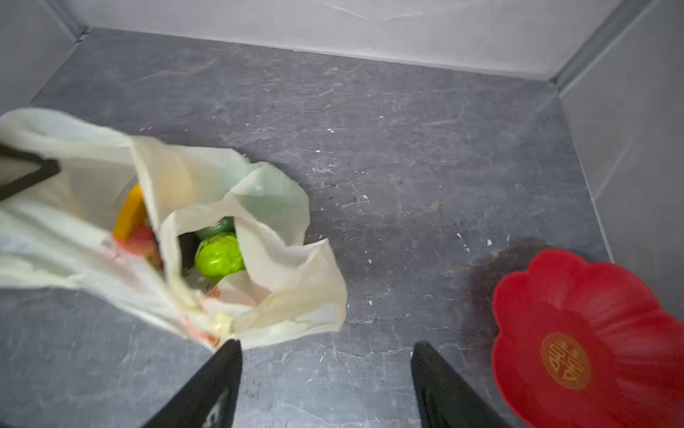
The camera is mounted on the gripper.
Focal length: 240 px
in-plane offset from the tool axis to the red flower-shaped plate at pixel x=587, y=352: Right 35.7 centimetres; down 21.6 centimetres.
forward reach from the fingertips to the bumpy green ball at pixel x=219, y=260: 18.4 centimetres.
forward reach from the fingertips to the red flower-shaped plate: 14.7 centimetres.
